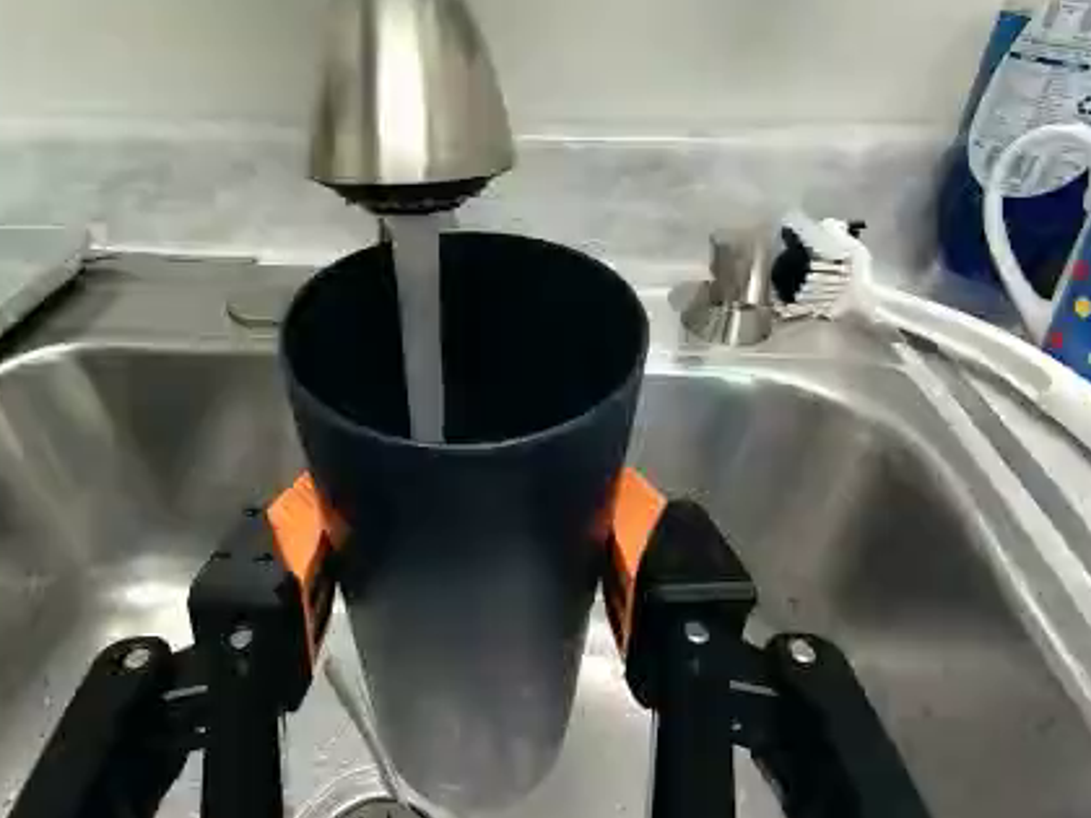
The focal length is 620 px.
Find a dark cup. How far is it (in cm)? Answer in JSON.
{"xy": [471, 536], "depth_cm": 10.9}
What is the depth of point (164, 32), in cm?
42.2
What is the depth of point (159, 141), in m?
0.445
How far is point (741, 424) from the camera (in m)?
0.358
